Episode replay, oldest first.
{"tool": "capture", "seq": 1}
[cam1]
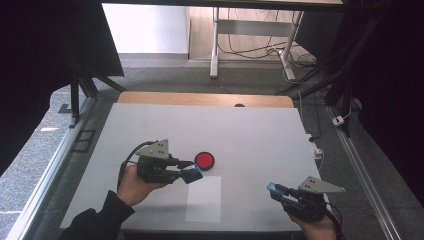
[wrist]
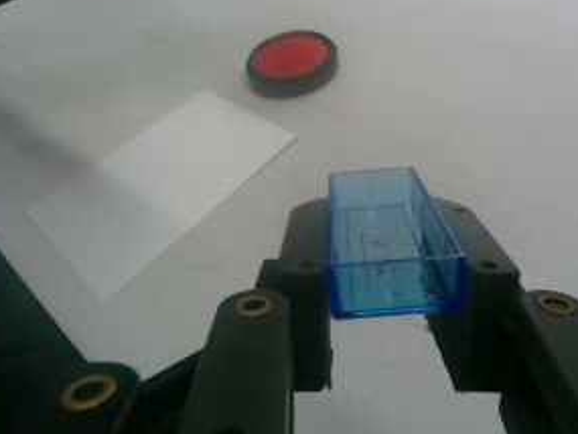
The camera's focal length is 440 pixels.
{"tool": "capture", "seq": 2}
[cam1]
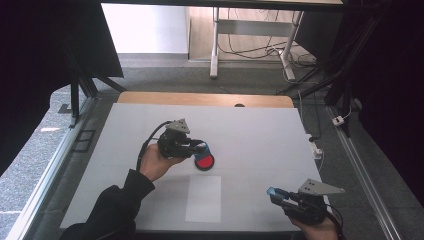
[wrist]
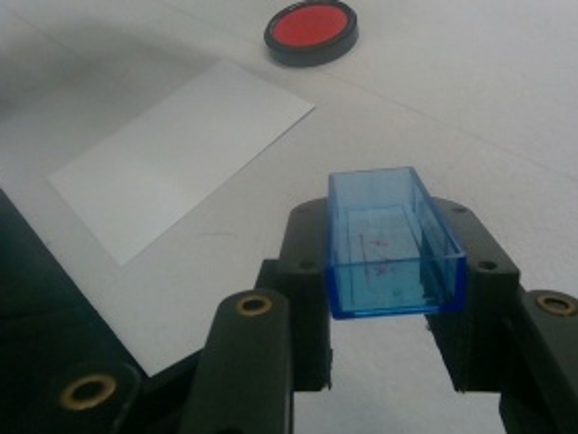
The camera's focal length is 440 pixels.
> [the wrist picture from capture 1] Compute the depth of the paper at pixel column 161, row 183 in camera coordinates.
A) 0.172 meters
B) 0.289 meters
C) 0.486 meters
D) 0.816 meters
B
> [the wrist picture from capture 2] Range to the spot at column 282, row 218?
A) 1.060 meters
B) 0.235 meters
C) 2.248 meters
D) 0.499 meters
B
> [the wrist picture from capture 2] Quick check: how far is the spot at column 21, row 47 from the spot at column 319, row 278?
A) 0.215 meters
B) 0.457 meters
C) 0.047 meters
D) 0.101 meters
B
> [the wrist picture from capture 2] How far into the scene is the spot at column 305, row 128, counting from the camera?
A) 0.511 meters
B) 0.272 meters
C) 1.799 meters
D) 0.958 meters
B
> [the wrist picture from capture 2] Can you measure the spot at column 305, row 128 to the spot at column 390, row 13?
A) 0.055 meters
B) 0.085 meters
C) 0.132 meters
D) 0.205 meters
C
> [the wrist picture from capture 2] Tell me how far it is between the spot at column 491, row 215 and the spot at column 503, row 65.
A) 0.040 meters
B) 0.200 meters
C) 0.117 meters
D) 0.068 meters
C
